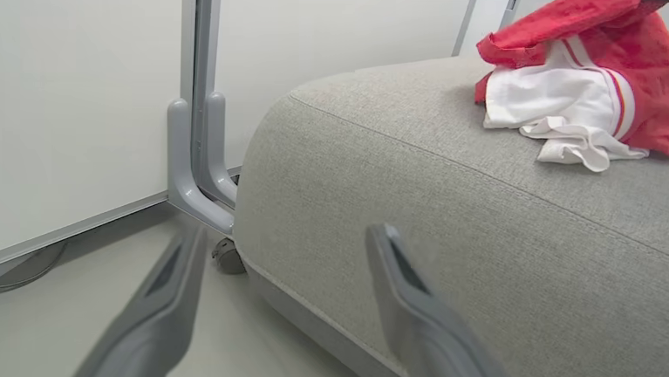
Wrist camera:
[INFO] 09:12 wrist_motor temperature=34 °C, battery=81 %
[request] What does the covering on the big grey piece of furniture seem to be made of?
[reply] Woven fabric
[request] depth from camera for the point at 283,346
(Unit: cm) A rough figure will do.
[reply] Approximately 57 centimeters.
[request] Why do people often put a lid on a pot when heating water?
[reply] A lid traps heat and steam, so the water boils faster and uses less energy.
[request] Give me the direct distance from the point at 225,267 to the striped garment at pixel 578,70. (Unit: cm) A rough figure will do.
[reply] That's roughly 54 centimeters.
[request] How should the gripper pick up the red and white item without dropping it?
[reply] Pinch a raised fold firmly and lift slowly so the loose cloth comes up with it.
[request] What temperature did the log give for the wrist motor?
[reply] 34 °C
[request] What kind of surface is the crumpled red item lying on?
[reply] It is lying on a grey padded seat, like a sofa or large ottoman.
